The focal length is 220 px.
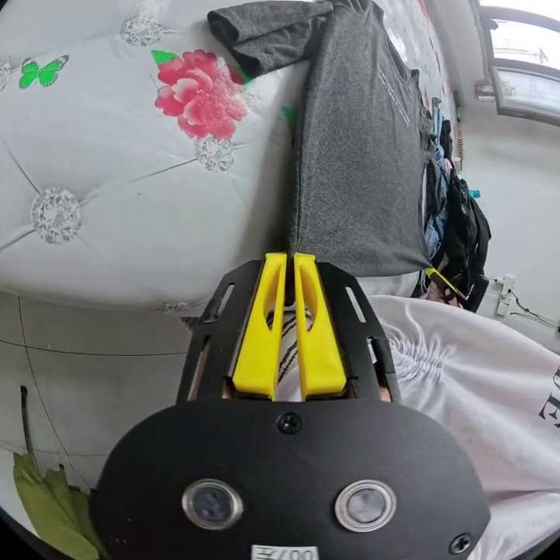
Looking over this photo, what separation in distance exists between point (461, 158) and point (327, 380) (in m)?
2.26

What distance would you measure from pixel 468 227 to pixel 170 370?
1.56m

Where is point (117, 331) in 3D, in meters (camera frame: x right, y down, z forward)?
(-0.710, 0.242, 0.795)

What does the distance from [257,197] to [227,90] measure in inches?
3.81

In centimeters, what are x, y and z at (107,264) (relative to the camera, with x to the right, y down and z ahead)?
(-11.4, -0.7, 11.8)

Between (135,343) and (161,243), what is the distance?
0.98m

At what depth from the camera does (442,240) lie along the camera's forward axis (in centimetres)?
73.1

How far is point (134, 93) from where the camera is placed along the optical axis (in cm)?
8.9

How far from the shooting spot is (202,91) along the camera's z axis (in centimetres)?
11.8

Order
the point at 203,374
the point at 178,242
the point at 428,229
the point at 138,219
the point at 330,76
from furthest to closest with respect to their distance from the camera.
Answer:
the point at 428,229
the point at 330,76
the point at 178,242
the point at 138,219
the point at 203,374

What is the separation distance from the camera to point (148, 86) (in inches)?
3.64

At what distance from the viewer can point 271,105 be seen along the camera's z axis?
16.0 centimetres

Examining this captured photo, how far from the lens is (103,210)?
104 millimetres

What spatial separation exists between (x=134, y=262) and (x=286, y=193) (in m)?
0.15

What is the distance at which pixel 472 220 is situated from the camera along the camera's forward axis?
727 mm

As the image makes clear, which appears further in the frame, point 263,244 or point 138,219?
point 263,244

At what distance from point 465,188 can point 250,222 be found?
1.12m

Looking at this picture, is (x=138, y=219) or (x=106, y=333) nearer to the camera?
(x=138, y=219)

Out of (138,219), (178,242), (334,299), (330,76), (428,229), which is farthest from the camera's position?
(428,229)

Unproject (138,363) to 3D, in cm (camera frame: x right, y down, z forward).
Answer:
(-66.7, 41.1, 87.9)

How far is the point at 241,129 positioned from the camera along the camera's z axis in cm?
15.0

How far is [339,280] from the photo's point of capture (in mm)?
101

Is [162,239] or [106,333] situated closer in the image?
[162,239]
